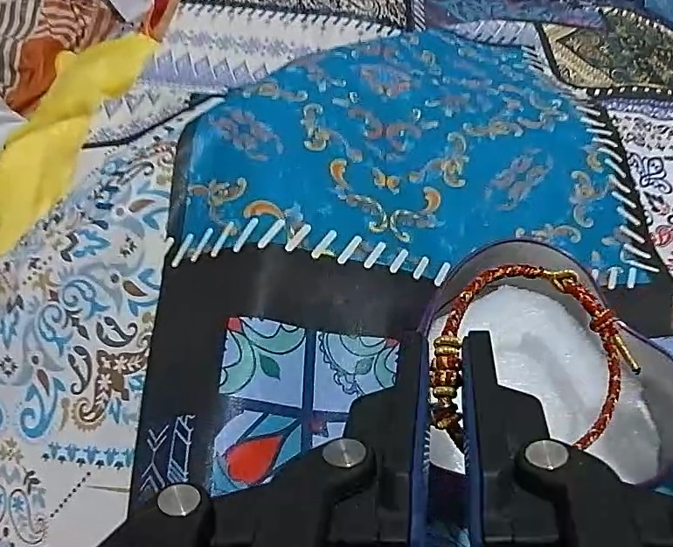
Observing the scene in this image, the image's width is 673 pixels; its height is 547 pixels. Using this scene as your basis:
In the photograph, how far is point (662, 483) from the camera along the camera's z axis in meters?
0.142

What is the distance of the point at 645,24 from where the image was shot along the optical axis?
42.3cm

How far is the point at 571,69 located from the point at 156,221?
0.328 metres

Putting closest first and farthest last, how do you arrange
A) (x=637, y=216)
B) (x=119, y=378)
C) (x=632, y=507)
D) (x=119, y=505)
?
(x=632, y=507) → (x=119, y=505) → (x=119, y=378) → (x=637, y=216)

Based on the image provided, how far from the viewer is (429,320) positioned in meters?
0.169

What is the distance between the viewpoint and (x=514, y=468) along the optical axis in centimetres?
7.7

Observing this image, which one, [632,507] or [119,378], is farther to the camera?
[119,378]

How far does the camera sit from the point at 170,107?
336mm

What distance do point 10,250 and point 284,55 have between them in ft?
0.999

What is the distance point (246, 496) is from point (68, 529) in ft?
0.434

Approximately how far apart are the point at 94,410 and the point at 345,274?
4.33 inches

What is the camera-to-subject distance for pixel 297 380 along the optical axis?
0.571ft

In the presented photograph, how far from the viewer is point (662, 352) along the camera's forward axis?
0.523 feet

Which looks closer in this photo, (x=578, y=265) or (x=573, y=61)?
(x=578, y=265)

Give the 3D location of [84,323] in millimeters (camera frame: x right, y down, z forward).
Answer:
(-102, 22, 199)

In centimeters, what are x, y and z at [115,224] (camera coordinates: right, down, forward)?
(-9.1, -1.8, 20.7)

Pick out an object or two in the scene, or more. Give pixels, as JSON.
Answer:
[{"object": "red-and-gold cord bracelet", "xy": [534, 324]}]

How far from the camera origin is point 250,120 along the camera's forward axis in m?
0.229
